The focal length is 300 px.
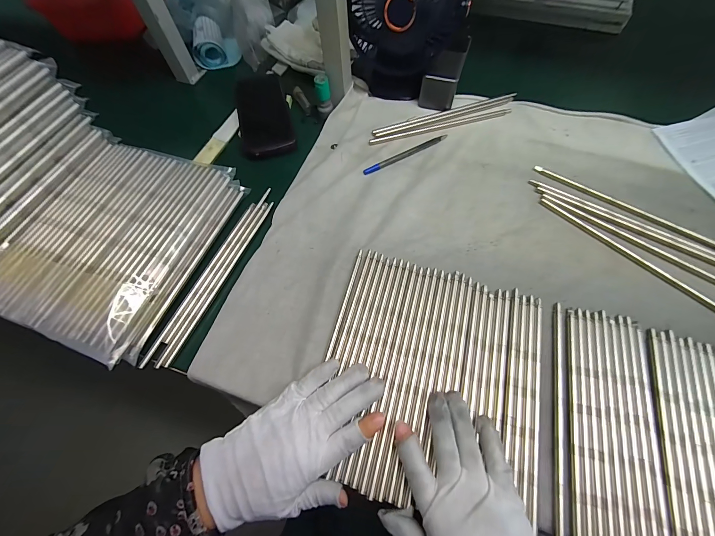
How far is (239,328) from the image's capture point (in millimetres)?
332

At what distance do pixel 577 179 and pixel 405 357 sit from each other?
344mm

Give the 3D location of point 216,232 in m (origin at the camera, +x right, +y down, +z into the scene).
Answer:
(-0.180, -0.045, 0.384)

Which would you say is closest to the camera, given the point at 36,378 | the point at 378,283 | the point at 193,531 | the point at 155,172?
the point at 193,531

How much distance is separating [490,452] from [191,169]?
44.6 centimetres

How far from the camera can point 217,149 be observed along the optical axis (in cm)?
47.1

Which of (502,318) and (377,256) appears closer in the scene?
(502,318)

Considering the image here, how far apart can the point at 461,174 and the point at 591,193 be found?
0.553 feet

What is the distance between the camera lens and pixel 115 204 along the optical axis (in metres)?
0.360

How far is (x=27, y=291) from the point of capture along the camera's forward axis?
0.313 metres

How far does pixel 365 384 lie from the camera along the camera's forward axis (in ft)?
0.926

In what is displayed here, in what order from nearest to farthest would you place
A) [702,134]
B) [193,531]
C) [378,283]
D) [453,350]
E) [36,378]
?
[193,531] → [453,350] → [378,283] → [702,134] → [36,378]

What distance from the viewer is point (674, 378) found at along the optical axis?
0.286 m

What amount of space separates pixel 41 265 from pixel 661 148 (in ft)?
2.600

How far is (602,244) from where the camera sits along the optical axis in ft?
1.182

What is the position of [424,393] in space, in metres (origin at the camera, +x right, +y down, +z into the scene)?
(0.064, 0.120, 0.288)

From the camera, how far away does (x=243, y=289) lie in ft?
1.153

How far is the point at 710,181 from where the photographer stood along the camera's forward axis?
1.306ft

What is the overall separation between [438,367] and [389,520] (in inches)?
5.18

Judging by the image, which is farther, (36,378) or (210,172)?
(36,378)

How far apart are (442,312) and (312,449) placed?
18.1 cm

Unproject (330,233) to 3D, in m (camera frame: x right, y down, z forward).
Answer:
(-0.034, -0.043, 0.383)

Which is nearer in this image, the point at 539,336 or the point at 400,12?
the point at 539,336
